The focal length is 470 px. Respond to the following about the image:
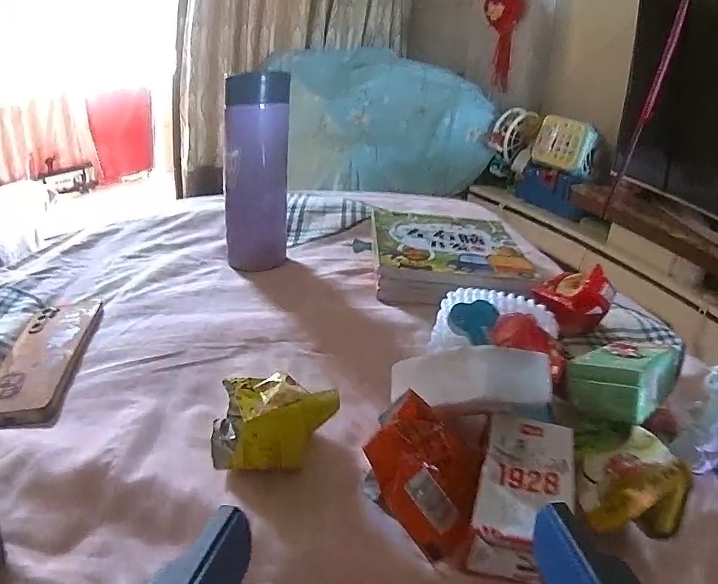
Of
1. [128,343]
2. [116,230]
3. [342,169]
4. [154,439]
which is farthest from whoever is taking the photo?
[342,169]

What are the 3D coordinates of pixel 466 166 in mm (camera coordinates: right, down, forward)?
(365, -450, 1638)

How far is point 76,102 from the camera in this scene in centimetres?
222.1

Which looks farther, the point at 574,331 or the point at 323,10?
the point at 323,10

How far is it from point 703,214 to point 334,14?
1.75 meters

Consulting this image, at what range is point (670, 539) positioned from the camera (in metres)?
0.19

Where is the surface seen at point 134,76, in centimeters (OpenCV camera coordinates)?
(-119.8, -120.5, 221.9)

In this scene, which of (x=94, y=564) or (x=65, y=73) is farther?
(x=65, y=73)

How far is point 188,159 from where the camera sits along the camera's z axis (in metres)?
1.97

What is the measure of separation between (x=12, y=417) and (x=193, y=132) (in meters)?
1.88

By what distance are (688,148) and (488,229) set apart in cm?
100.9

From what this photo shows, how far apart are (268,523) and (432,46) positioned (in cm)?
224.6

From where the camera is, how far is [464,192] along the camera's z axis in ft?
5.56

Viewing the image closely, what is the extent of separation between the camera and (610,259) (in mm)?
1195

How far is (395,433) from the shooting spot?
21.7 centimetres

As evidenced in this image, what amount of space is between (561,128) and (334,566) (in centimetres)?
154.6

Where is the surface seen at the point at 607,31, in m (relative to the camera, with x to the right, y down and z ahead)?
(0.799, -0.930, 1.311)

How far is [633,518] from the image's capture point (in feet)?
0.66

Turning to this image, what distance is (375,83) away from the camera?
5.662 ft

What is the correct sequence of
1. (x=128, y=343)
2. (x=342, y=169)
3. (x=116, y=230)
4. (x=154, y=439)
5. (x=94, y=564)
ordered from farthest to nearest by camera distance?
(x=342, y=169)
(x=116, y=230)
(x=128, y=343)
(x=154, y=439)
(x=94, y=564)

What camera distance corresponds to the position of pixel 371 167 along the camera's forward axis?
1597 millimetres

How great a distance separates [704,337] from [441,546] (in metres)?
1.08
